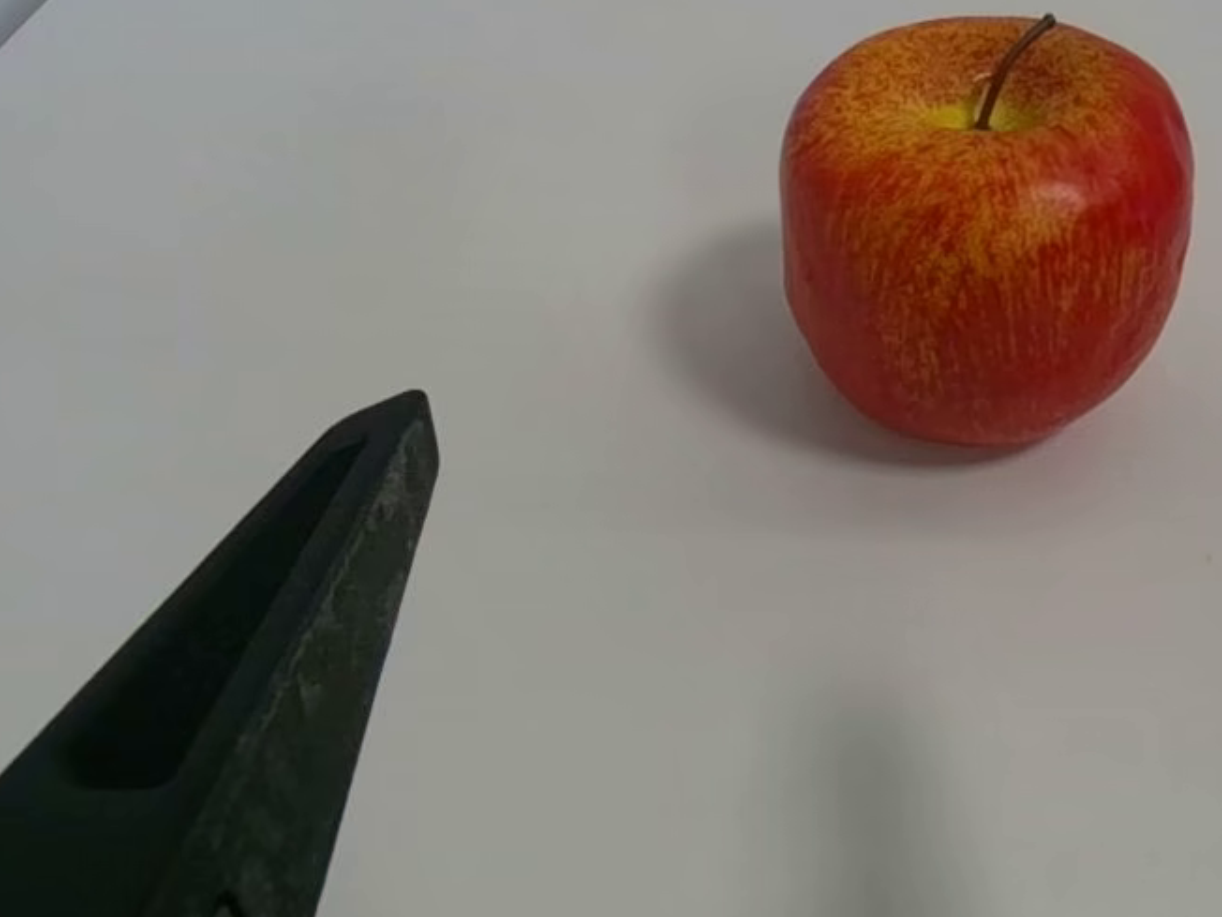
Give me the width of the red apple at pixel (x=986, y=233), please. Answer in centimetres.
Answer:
roughly 7.1 cm
